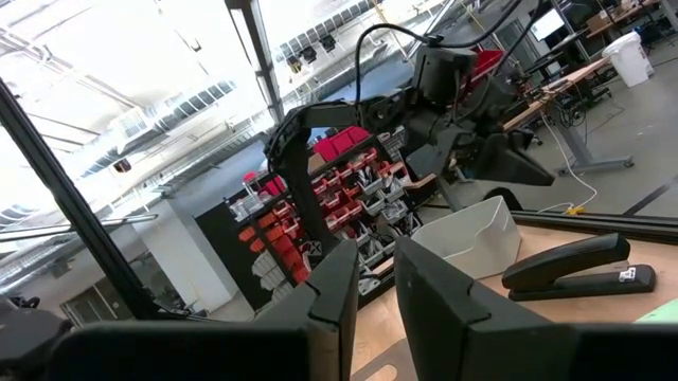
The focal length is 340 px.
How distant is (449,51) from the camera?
0.440 m

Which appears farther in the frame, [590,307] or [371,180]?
[371,180]

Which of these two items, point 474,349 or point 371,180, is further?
point 371,180

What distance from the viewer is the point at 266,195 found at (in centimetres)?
288.3

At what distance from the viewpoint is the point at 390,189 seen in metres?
2.460

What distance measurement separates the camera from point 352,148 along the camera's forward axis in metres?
2.466

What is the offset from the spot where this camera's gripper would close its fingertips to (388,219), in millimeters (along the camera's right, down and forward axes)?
(337, 172, 2375)

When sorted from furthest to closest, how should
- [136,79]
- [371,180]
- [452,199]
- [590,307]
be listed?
[136,79]
[452,199]
[371,180]
[590,307]

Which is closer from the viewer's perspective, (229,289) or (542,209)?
(542,209)

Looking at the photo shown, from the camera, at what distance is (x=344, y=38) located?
14.159ft

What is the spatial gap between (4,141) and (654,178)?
195.63 inches

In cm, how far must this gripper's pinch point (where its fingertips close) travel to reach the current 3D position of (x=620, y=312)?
36.9

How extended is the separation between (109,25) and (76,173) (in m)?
1.716

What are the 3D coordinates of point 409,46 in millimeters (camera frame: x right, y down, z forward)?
(930, -1985, 4583)

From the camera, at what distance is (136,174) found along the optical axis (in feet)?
13.104

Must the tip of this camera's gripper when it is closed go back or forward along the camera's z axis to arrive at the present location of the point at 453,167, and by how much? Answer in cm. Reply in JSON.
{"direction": "forward", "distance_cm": 31.1}

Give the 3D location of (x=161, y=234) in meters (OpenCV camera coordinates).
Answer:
(-2.438, 0.561, 4.633)

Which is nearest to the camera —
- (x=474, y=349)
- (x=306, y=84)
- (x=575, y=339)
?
(x=575, y=339)

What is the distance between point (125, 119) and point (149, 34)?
1.110m

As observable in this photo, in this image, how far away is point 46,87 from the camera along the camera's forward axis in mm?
2772

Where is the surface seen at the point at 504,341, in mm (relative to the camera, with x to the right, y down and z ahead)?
(23, 21, 48)

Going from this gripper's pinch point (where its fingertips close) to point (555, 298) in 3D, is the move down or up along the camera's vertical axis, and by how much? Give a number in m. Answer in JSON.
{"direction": "down", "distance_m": 0.111}

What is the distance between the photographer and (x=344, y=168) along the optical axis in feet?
8.239

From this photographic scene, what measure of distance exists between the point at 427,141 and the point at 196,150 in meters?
4.314

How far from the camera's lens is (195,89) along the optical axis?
3612mm

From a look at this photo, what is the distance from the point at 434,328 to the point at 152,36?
351.4 cm

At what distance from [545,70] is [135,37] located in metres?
4.315
